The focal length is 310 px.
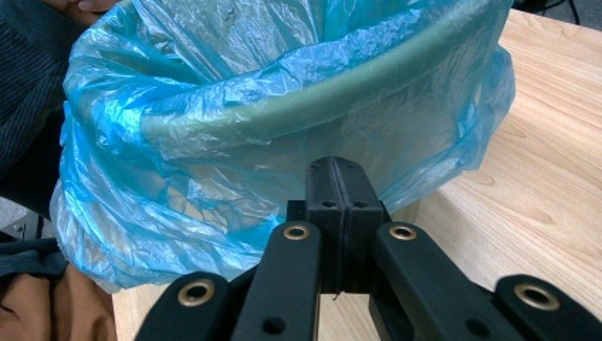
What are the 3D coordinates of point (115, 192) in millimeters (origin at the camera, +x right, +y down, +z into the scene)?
(-76, 9, 127)

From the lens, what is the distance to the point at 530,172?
0.27m

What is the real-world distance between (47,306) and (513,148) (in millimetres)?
482

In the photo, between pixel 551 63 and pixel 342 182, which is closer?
pixel 342 182

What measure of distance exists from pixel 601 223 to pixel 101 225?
328 mm

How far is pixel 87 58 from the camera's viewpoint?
0.528 ft

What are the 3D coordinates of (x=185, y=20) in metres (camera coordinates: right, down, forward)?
(-0.079, -0.103, 0.212)

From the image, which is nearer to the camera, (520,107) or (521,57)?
(520,107)

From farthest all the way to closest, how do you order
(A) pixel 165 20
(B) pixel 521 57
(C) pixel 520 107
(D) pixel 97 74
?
(B) pixel 521 57, (C) pixel 520 107, (A) pixel 165 20, (D) pixel 97 74

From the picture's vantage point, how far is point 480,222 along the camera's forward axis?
0.830 ft

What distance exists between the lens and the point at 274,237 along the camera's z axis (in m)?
0.07

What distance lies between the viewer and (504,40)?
1.269ft

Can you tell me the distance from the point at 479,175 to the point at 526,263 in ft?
0.28

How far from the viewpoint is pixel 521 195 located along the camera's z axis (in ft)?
0.85

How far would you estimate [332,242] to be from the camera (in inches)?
3.11

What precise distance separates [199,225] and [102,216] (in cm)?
4.9

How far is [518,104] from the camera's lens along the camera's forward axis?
0.32 m

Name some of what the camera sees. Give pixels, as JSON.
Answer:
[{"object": "trash bin", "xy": [234, 164]}]
